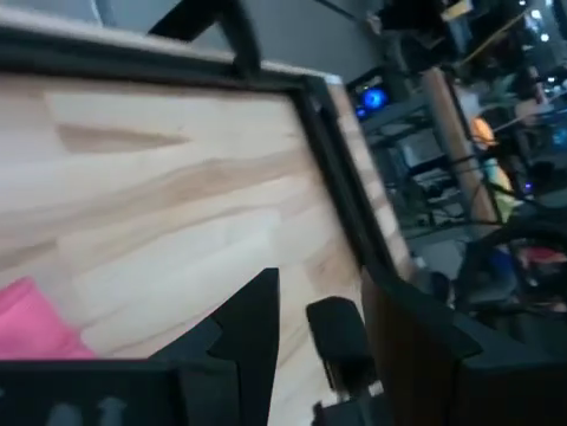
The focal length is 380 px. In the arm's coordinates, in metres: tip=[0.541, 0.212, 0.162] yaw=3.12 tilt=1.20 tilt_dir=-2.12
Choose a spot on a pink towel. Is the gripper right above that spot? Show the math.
Pink towel: at (11, 327)
Going straight down, the gripper lands at: (56, 362)
Gap right in the image ~ -0.026 m
Gap up in the image ~ 0.010 m
Image right, in the arm's axes = (cos(yaw), sin(yaw)) = (cos(3.12), sin(3.12)) = (-1.000, 0.022)
Image up, in the arm's axes = (-sin(yaw), cos(yaw)) = (-0.022, -1.000)
Move = gap right * image right + gap up * image up = -0.026 * (-1.000, 0.022) + 0.010 * (-0.022, -1.000) = (0.026, -0.011) m
Target = tip + move = (0.541, 0.212) + (0.026, -0.011) = (0.567, 0.201) m
Length of the move = sqrt(0.026**2 + (-0.011)**2) = 0.028 m
Lined up (within 0.02 m)? 0.028 >= 0.02, so no
